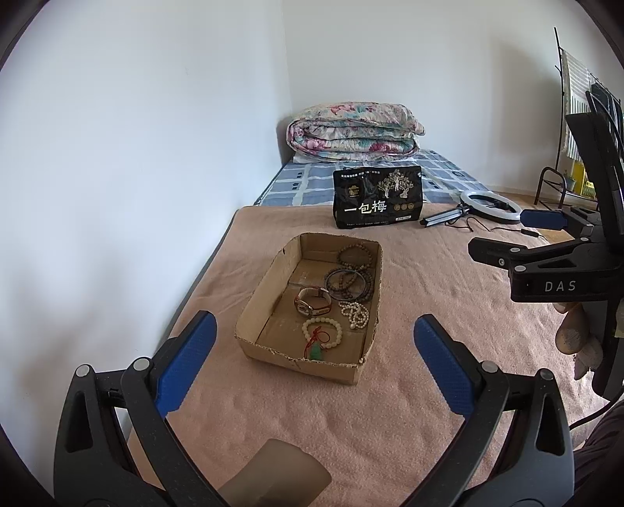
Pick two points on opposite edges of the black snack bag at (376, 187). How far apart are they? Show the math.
Actual span ~ 15.0 cm
Edges: (376, 166), (378, 225)
Span in the image = sqrt((378 - 376)**2 + (225 - 166)**2) = 59 px
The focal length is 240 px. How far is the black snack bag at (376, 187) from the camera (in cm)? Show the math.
Distance = focal length * actual span / span in the image = 240 * 15.0 / 59 = 61.0 cm
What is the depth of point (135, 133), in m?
0.281
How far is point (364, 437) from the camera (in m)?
0.210
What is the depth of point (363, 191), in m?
0.570
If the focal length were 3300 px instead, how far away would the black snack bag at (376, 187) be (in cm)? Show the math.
Distance = focal length * actual span / span in the image = 3300 * 15.0 / 59 = 839.0 cm
